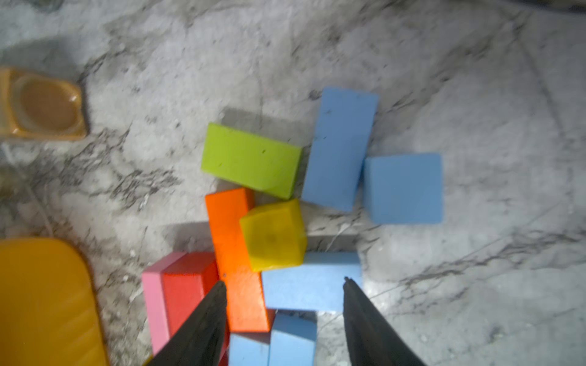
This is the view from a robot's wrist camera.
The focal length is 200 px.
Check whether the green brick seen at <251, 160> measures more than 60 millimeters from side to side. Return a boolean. False
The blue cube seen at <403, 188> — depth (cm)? Around 9.4 centimeters
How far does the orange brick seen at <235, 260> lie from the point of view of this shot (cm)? Around 13.3 centimeters
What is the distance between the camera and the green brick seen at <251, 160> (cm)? Around 12.5 centimeters
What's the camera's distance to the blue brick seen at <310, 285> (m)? Around 0.123 meters
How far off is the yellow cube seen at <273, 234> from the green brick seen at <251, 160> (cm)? Around 4.3 centimeters
